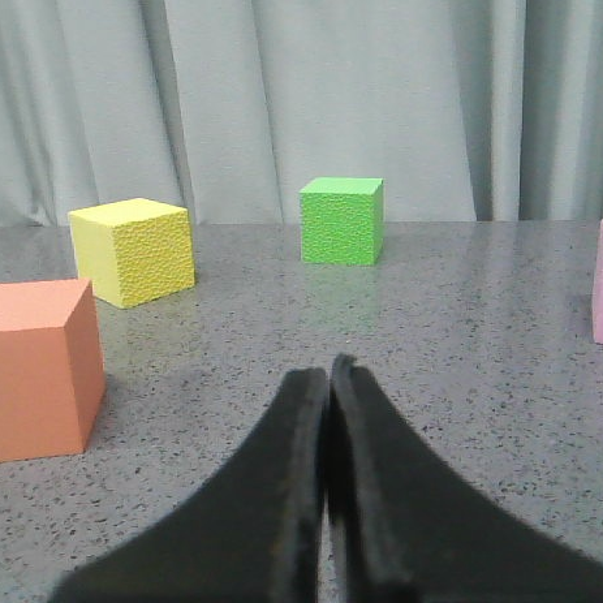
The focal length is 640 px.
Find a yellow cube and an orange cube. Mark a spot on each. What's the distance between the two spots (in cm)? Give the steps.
Yellow cube: at (133, 250), depth ~ 44.0 cm
Orange cube: at (7, 370), depth ~ 26.8 cm
Offset across the image ~ 5.3 cm
Depth offset = 44.0 - 26.8 = 17.2 cm
Total distance = sqrt(offset across the image**2 + depth offset**2) = sqrt(5.3**2 + 17.2**2) = 18.0 cm
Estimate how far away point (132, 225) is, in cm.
43.5
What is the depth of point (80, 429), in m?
0.284
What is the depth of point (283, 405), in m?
0.101
